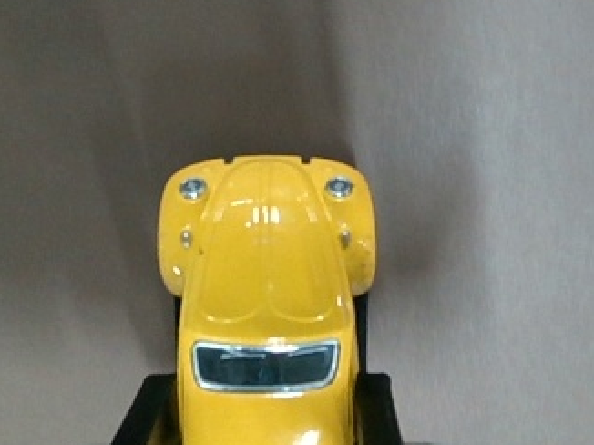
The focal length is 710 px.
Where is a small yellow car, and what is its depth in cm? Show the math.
Pixel: (266, 238)
Endpoints: (177, 369), (358, 369)
Size in the image = 358 - 177 = 181 px
Actual size ≈ 3.4 cm
Distance = focal length * actual size / size in the image = 710 * 3.4 / 181 = 13.3 cm
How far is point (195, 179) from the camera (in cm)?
14.0
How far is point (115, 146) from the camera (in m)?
0.16
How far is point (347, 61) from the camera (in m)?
0.15
